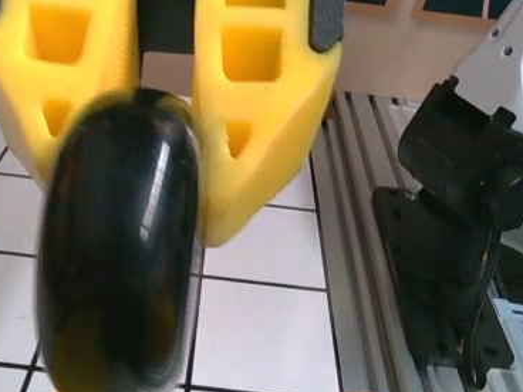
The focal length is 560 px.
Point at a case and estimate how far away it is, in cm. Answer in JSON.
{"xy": [120, 257], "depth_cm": 6.6}
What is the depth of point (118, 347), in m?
0.068
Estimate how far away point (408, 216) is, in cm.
50.2
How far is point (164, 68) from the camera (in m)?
0.703
